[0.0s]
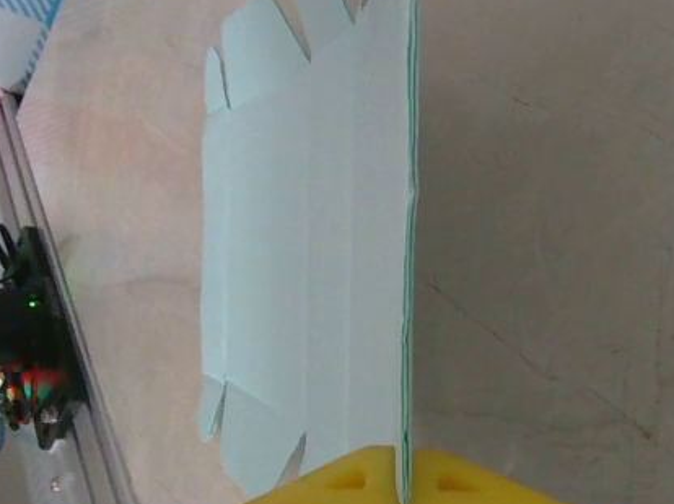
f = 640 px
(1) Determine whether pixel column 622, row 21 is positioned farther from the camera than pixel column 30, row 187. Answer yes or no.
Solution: no
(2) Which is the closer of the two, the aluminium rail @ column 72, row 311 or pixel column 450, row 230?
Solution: pixel column 450, row 230
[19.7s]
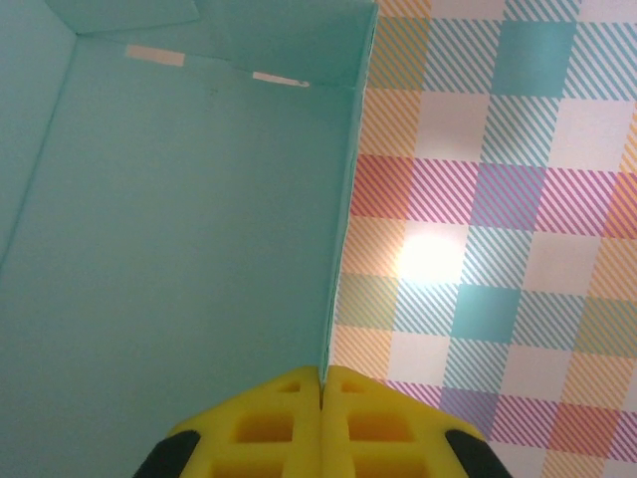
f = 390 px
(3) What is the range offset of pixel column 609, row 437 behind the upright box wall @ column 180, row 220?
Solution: 47.8 cm
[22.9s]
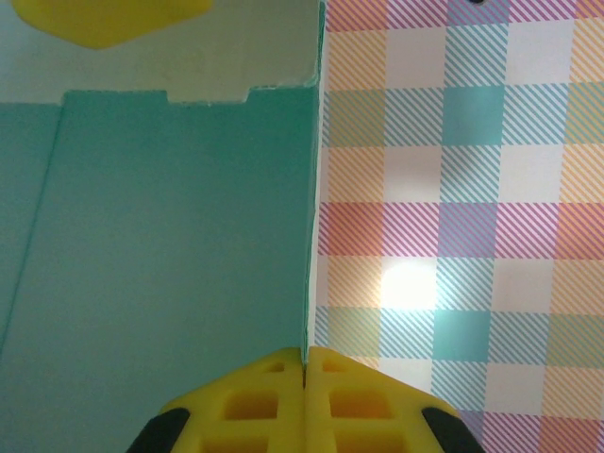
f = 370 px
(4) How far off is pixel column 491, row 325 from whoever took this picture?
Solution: 59.8 cm
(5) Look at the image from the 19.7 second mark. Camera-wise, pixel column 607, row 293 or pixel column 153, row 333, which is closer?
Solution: pixel column 153, row 333
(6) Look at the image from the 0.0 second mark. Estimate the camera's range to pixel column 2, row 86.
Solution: 72.8 cm
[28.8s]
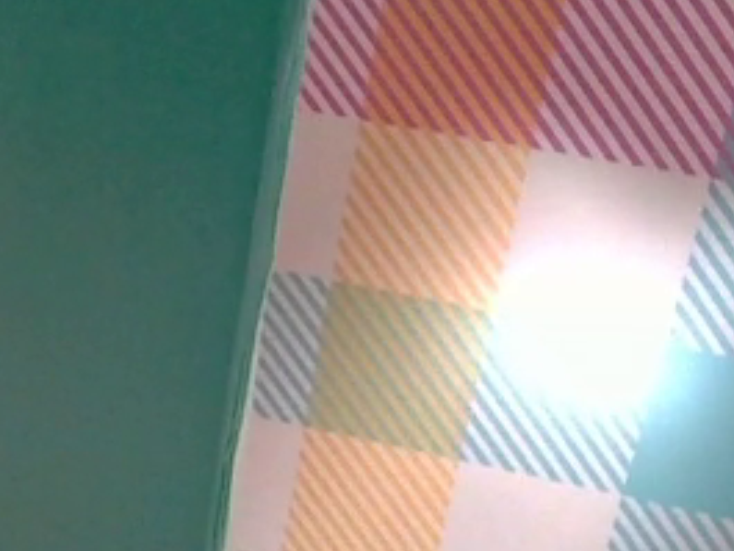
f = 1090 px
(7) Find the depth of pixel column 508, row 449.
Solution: 61.7 cm
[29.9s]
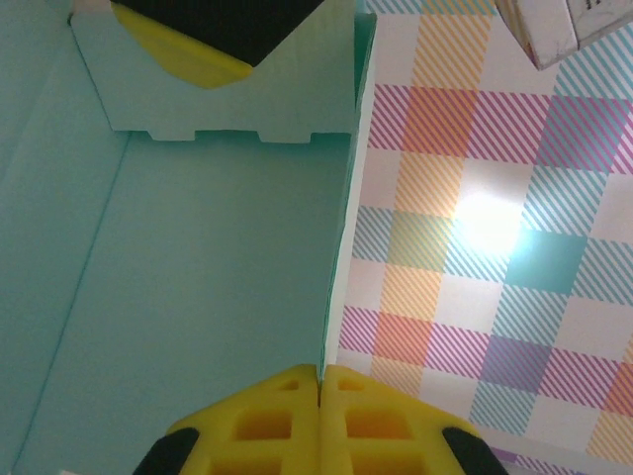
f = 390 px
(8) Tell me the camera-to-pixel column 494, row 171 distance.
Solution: 53.1 cm
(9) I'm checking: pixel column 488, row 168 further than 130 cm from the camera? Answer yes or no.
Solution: no
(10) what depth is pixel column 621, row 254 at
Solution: 51.5 cm
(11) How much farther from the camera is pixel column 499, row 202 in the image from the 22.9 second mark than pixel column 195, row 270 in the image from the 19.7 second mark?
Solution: 45.2 cm
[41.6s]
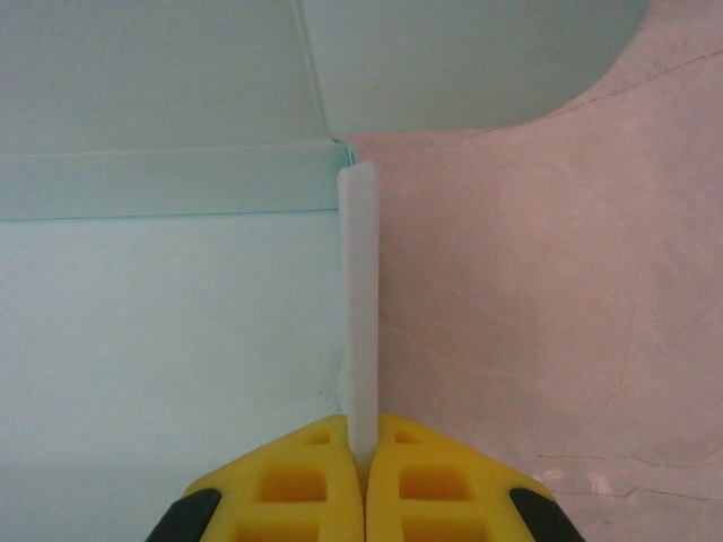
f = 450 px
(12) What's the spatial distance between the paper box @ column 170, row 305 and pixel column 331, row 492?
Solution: 7.7 cm
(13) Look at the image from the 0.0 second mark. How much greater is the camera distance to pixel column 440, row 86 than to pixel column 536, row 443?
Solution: 5.0 cm
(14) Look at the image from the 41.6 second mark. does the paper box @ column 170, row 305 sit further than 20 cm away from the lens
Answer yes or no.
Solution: no
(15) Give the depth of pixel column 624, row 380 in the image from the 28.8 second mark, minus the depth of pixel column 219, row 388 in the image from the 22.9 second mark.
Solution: 53.0 cm
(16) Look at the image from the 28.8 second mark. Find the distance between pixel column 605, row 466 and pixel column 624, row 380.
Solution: 5.0 cm
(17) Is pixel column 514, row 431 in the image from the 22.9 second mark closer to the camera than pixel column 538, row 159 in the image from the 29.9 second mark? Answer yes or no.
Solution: no
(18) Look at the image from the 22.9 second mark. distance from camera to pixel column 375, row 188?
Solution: 59.3 cm
